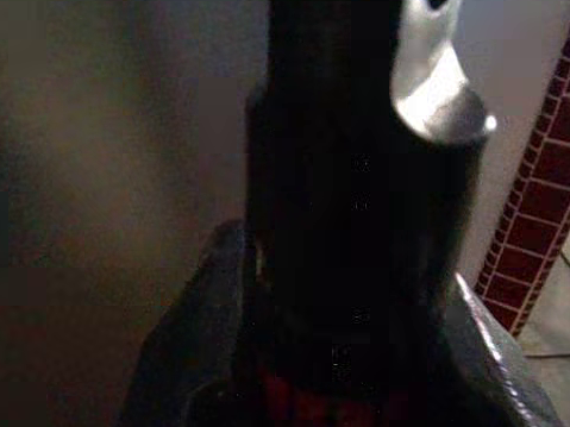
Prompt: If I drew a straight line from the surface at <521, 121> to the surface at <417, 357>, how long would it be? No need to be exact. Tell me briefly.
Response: It's about 50 cm.

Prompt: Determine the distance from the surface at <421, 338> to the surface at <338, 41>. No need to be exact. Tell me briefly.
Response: Roughly 4 cm in a straight line.

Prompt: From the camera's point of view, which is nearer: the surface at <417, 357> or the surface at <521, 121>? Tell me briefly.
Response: The surface at <417, 357> is in front.

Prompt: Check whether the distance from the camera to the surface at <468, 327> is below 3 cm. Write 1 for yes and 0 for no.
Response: 0

